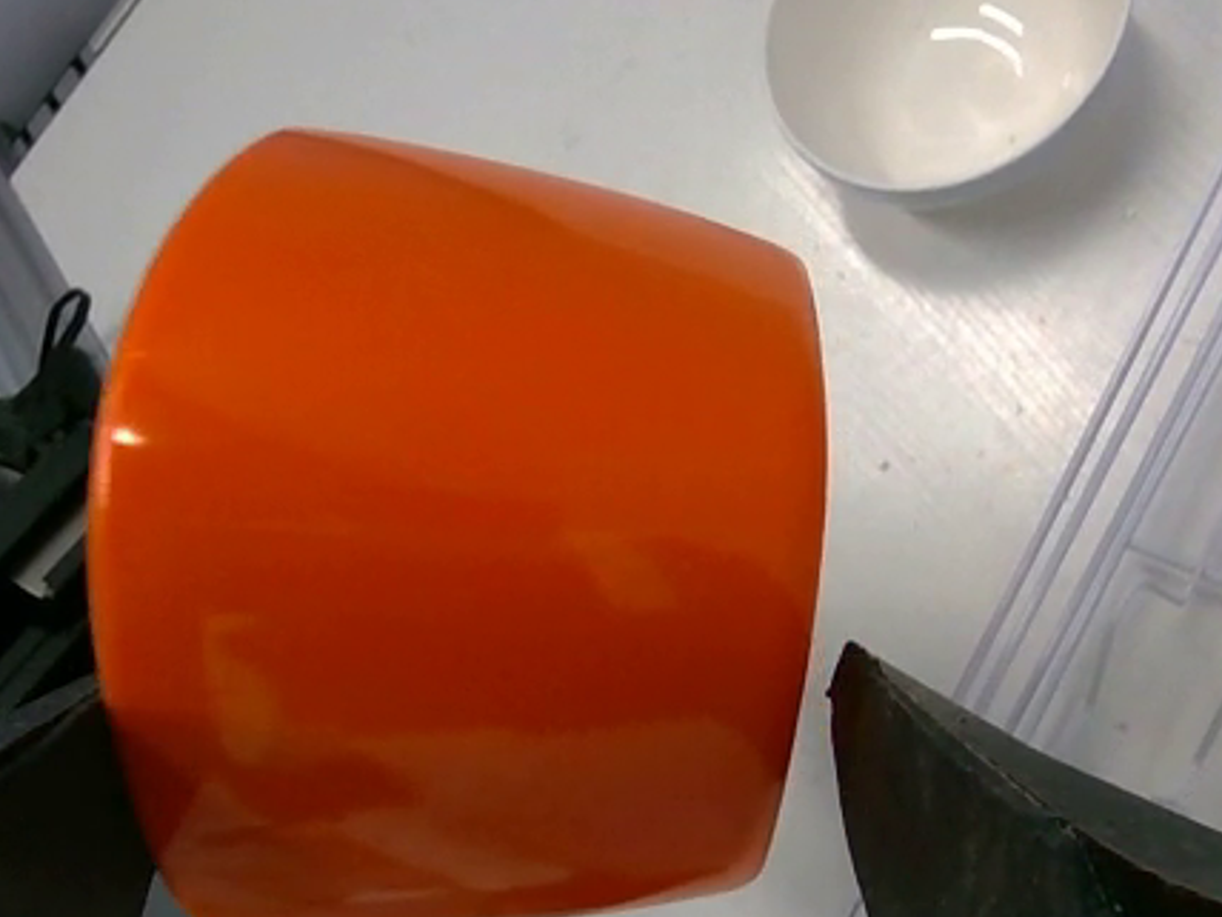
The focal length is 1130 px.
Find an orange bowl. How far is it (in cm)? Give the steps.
Location: (461, 458)
Opposite edges: (92, 517), (815, 577)
Apparent size = √((815 − 92)² + (577 − 517)²) = 725 px
Real size ≈ 7.8 cm
Depth = focal length × real size ÷ apparent size = 1130 × 7.8 ÷ 725 = 12.2 cm
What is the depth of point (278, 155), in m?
0.135
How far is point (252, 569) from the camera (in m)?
0.116
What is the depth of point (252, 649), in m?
0.117
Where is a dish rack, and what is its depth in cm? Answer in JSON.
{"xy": [1212, 635], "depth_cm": 37.4}
